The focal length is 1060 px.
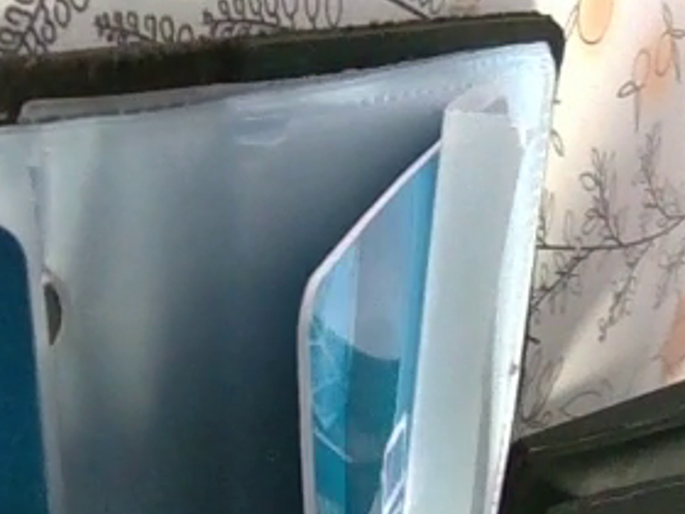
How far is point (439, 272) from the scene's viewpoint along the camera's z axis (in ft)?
0.348

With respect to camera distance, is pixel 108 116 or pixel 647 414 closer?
pixel 108 116

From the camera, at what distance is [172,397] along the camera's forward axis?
3.20 inches

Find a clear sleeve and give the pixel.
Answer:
[495, 287]

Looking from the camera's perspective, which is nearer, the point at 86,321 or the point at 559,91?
the point at 86,321

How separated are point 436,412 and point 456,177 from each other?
25mm

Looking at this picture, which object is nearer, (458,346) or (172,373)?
(172,373)

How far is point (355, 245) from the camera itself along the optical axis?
3.48 inches

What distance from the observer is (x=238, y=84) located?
8.4 centimetres

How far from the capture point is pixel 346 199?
0.306 feet

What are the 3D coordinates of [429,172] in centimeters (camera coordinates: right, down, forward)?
(0.8, -0.8, 10.1)

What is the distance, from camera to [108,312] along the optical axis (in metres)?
0.074

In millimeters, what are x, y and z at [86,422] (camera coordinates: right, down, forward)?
(-18, 12, 74)

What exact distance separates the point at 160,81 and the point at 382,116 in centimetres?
2.3

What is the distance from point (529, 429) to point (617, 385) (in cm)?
3.8

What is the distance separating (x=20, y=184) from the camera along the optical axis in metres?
0.063

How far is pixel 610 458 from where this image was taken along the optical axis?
141 mm

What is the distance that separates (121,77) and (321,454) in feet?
0.108
